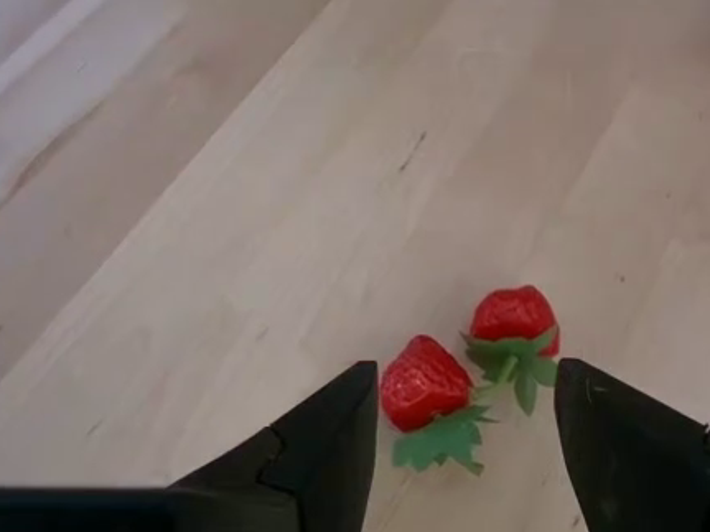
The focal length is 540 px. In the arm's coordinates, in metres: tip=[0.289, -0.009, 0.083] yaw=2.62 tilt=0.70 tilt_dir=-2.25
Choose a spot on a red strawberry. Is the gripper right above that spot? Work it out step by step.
Red strawberry: at (516, 336)
Spot straight below the gripper: (410, 422)
Error right in the image ≈ 0.036 m
Error up in the image ≈ 0.028 m
Image right, in the arm's axes = (cos(yaw), sin(yaw)) = (cos(2.62), sin(2.62)) = (-0.867, 0.498)
Image up, in the arm's axes = (-sin(yaw), cos(yaw)) = (-0.498, -0.867)
Move = error right × image right + error up × image up = 0.036 × (-0.867, 0.498) + 0.028 × (-0.498, -0.867) = (-0.045, -0.006) m
Goal = tip + move = (0.289, -0.009) + (-0.045, -0.006) = (0.244, -0.015) m
Distance to move = √((-0.045)² + (-0.006)²) = 0.045 m
Lined up (within 0.02 m)? 0.045 ≥ 0.02, so no
